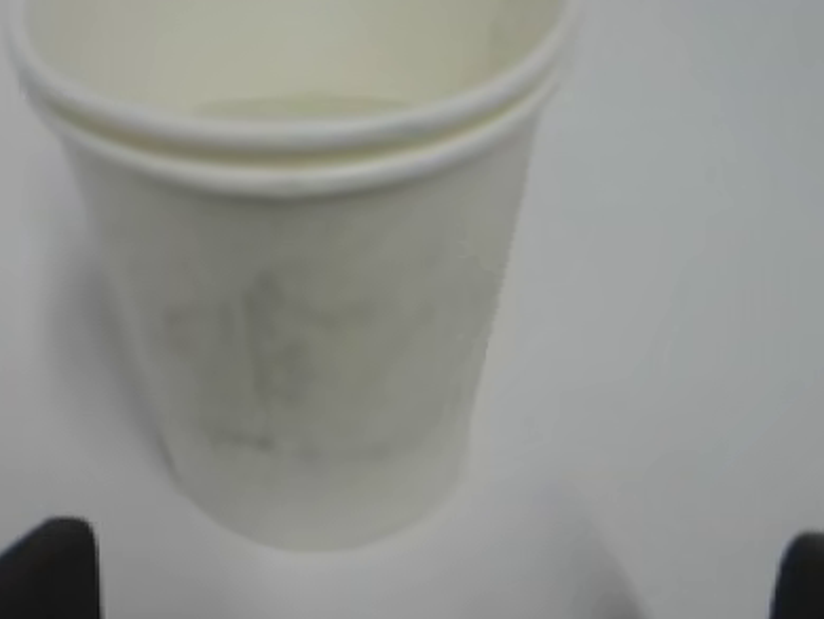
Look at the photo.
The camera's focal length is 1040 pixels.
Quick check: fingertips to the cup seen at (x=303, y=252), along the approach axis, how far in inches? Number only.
0.2
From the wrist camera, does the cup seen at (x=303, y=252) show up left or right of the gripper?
left
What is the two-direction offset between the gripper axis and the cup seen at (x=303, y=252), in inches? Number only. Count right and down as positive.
[-0.6, -1.5]
